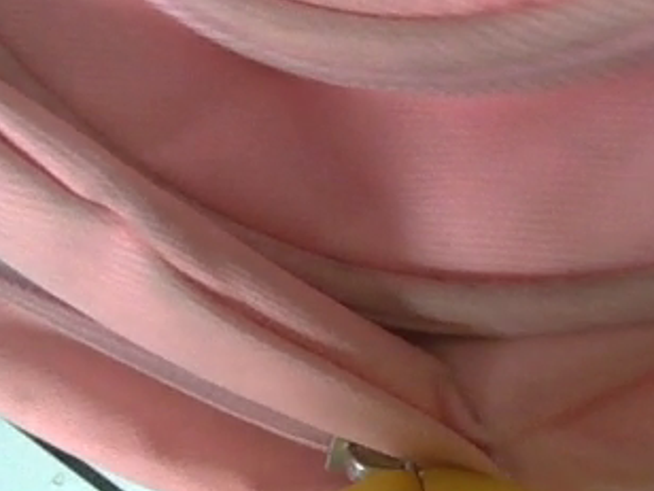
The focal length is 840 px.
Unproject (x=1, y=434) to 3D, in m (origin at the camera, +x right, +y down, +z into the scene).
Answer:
(-0.083, 0.048, 0.228)

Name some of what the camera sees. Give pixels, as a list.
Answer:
- bag [480, 115]

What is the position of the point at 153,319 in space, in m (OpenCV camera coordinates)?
(-0.021, 0.009, 0.104)

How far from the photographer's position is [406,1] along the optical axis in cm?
8.3

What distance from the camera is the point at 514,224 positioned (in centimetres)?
9.7

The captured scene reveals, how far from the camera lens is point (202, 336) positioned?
4.05 inches

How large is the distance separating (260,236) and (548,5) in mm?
47

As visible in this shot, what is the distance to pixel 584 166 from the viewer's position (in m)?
0.092

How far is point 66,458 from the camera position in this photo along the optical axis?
0.217 meters

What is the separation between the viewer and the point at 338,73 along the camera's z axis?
8.7 centimetres

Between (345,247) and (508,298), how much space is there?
21 mm

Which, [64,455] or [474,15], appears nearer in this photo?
[474,15]

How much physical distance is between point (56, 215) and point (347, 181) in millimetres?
35

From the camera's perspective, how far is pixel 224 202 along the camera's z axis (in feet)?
0.352

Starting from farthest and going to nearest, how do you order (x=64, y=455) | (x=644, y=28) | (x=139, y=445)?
(x=64, y=455) → (x=139, y=445) → (x=644, y=28)

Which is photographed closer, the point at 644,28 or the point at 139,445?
the point at 644,28

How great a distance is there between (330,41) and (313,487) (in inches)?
2.48

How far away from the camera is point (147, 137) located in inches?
4.22
